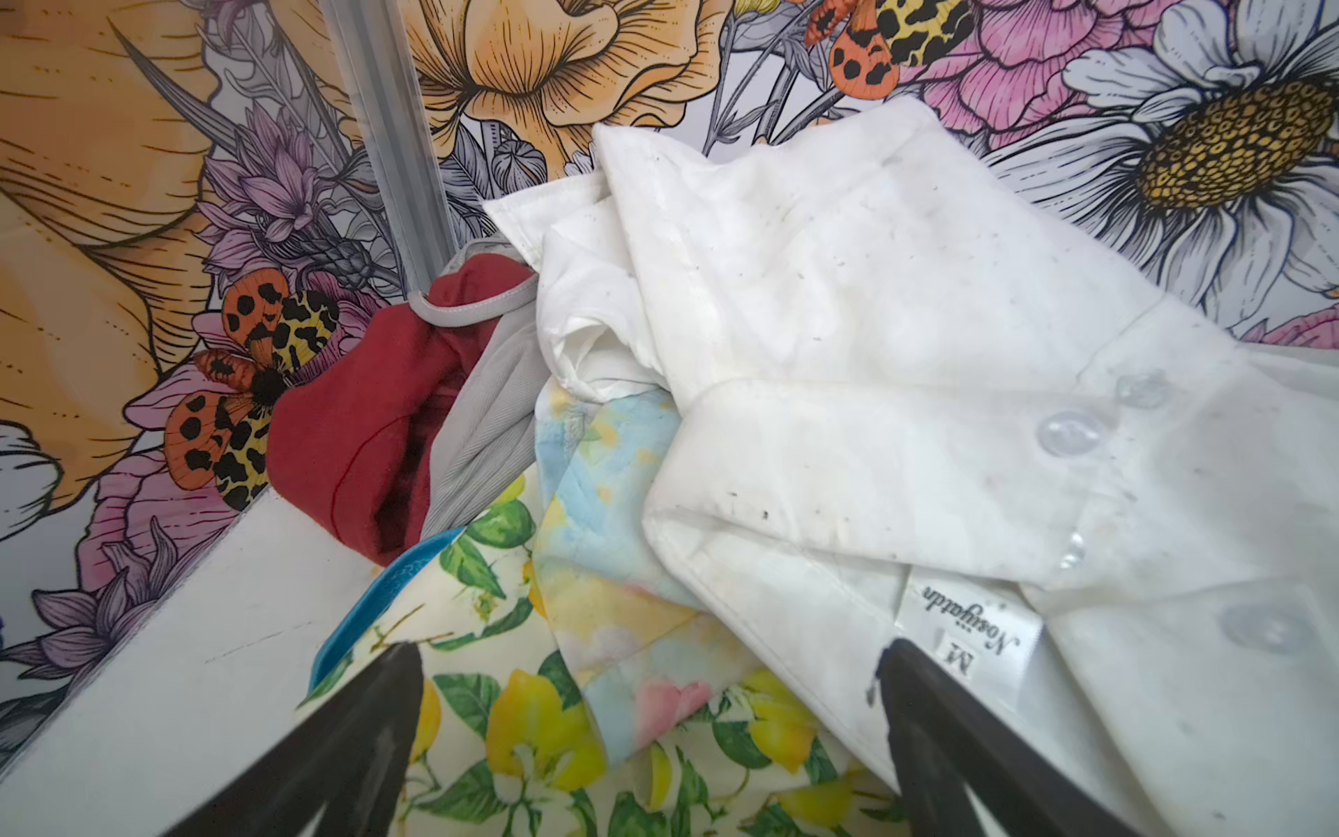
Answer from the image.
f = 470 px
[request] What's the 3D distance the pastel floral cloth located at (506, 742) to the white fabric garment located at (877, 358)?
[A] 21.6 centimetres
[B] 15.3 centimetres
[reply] B
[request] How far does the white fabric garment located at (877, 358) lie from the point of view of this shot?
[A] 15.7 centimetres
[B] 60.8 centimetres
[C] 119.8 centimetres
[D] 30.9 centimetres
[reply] A
